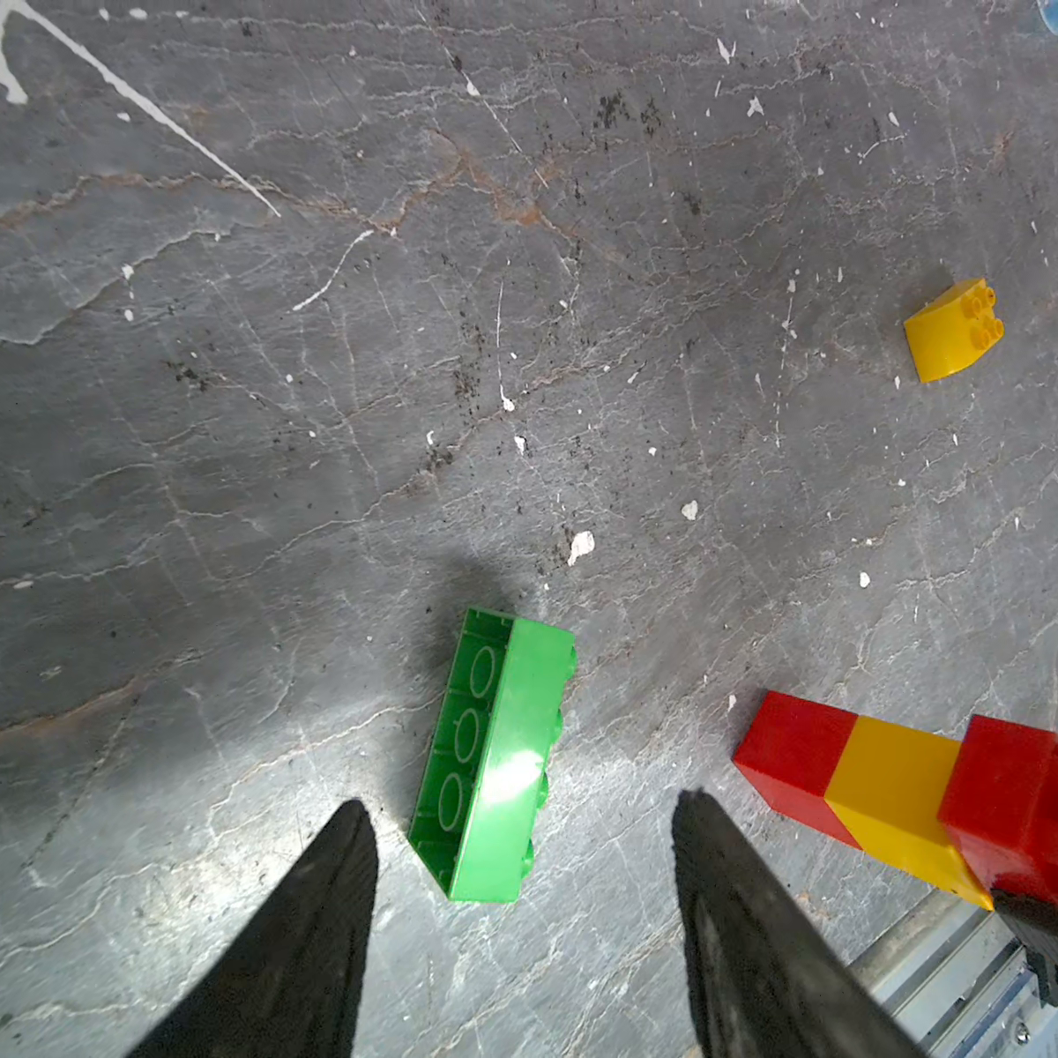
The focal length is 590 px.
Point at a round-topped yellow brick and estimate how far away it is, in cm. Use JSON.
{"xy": [949, 332], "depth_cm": 29.1}
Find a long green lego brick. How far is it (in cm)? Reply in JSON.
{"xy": [495, 760], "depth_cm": 14.4}
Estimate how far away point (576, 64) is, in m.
0.205
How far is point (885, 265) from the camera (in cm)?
29.4
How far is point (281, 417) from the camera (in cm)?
15.4
